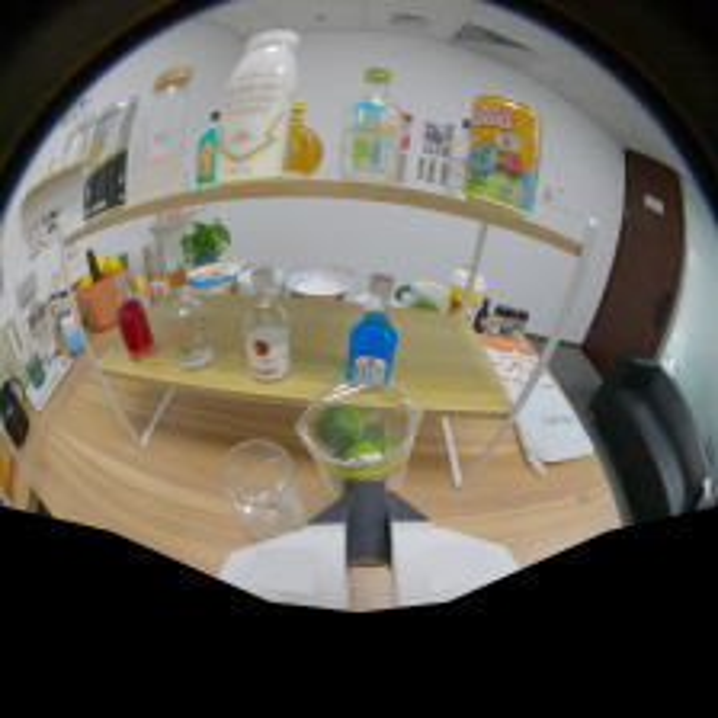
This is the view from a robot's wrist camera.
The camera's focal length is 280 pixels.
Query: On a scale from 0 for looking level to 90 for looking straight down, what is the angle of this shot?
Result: 37 deg
